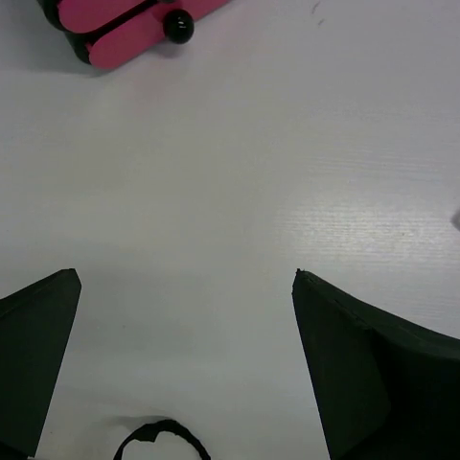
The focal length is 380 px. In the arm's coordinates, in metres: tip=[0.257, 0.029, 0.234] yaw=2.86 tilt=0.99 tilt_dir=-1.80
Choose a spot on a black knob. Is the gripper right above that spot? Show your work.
Black knob: pixel (179, 24)
Going straight down, the gripper lands at: (211, 274)
Offset right in the image ≈ -0.023 m
Offset up in the image ≈ 0.231 m
Image right, in the arm's axes = (cos(yaw), sin(yaw)) = (cos(2.86), sin(2.86)) = (-0.961, 0.278)
Image up, in the arm's axes = (-sin(yaw), cos(yaw)) = (-0.278, -0.961)
Move = offset right · image right + offset up · image up = -0.023 · (-0.961, 0.278) + 0.231 · (-0.278, -0.961) = (-0.042, -0.228) m
Goal = tip + move = (0.257, 0.029) + (-0.042, -0.228) = (0.215, -0.199) m
Distance to move = √((-0.042)² + (-0.228)²) = 0.232 m
Lined up (within 0.02 m)? 0.232 ≥ 0.02, so no
